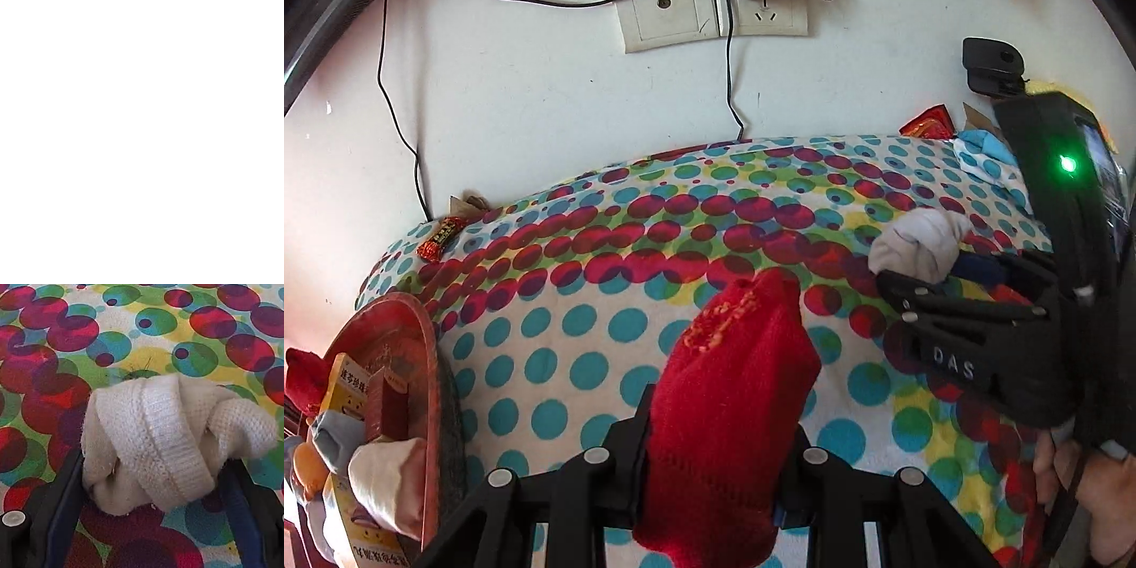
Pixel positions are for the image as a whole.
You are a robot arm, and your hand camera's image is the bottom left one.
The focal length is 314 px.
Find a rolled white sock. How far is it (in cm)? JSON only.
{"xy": [169, 437], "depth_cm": 8.9}
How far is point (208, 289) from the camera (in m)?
0.20
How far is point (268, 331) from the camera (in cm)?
18.1
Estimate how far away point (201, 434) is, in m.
0.10
